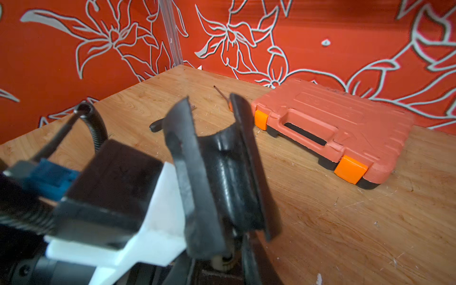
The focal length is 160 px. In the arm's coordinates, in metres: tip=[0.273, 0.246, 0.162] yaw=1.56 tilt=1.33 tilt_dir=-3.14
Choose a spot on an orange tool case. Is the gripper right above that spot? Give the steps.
Orange tool case: at (355, 131)
Where the gripper would land: below the image
Offset right in the image ≈ 0.233 m
Offset up in the image ≈ 0.192 m
Image right, in the arm's axes = (cos(yaw), sin(yaw)) = (cos(1.56), sin(1.56)) = (0.011, 1.000)
Image up, in the arm's axes = (-sin(yaw), cos(yaw)) = (-1.000, 0.011)
Move = offset right × image right + offset up × image up = 0.233 × (0.011, 1.000) + 0.192 × (-1.000, 0.011) = (-0.189, 0.235) m
Goal = tip + move = (0.273, 0.246) + (-0.189, 0.235) = (0.084, 0.481) m
Distance to move = √((-0.189)² + 0.235²) = 0.302 m
Lined up (within 0.02 m)? 0.302 ≥ 0.02, so no
